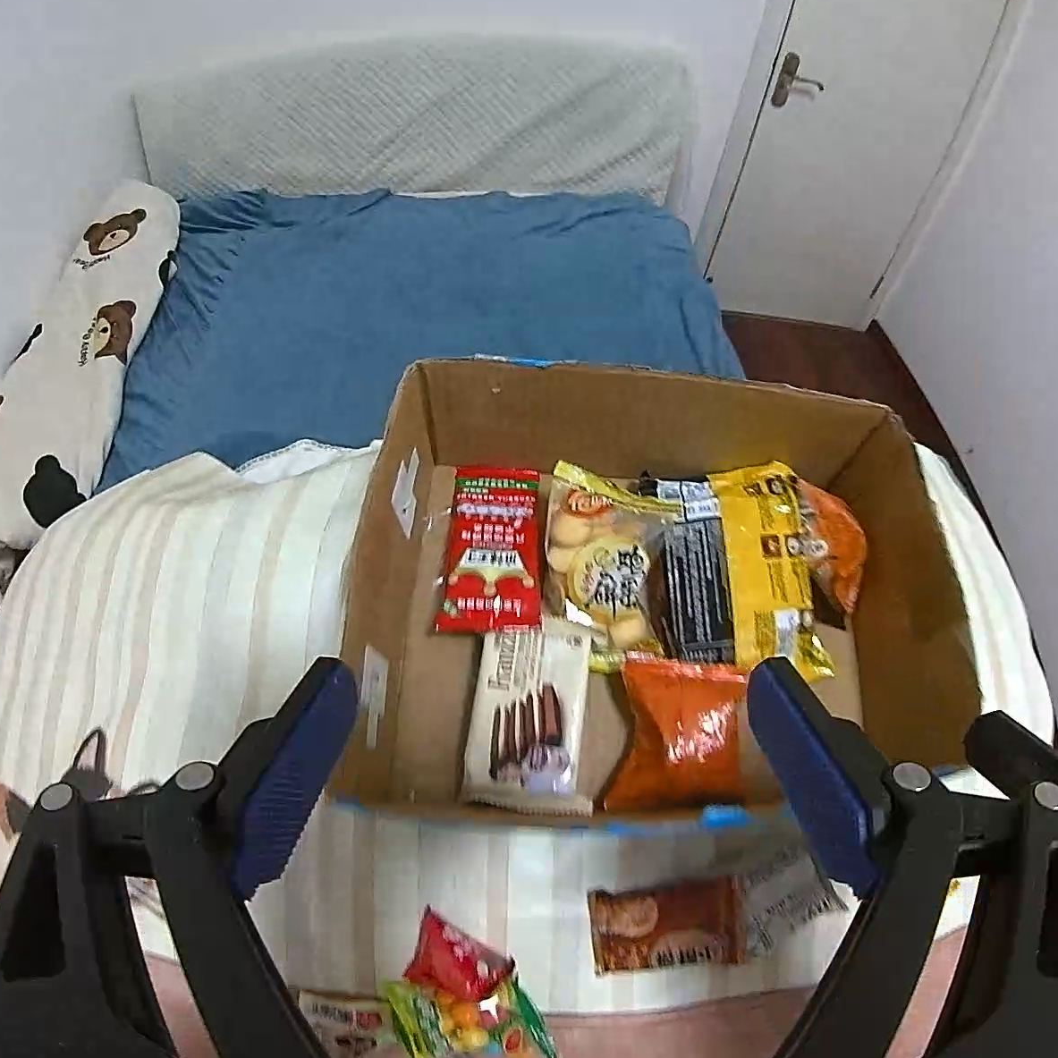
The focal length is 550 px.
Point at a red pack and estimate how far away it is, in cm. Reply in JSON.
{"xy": [488, 551], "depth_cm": 32.6}
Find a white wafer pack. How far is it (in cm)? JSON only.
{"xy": [529, 721], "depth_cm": 27.3}
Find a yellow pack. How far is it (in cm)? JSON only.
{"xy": [765, 569], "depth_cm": 33.6}
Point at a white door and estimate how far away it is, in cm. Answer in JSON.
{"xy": [868, 99], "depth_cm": 115.5}
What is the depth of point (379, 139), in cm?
111.3
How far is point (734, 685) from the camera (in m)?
0.295
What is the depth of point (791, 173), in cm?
144.6
